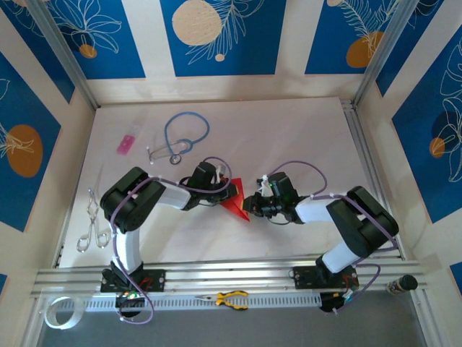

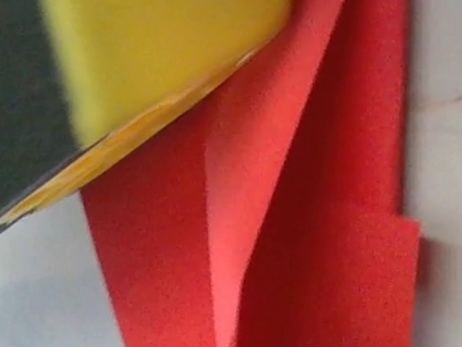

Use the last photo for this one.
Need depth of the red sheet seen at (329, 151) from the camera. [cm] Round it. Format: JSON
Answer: {"estimate_cm": 9}
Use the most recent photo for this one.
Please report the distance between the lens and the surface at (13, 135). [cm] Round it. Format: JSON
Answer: {"estimate_cm": 8}
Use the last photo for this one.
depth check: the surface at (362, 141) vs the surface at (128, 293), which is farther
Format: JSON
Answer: {"estimate": "surface at (128, 293)"}
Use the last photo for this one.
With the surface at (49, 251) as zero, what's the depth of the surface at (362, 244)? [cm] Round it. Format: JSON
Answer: {"estimate_cm": -11}
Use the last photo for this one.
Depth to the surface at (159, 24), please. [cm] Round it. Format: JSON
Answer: {"estimate_cm": 8}
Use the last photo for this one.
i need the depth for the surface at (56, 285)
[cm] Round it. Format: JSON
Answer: {"estimate_cm": 20}
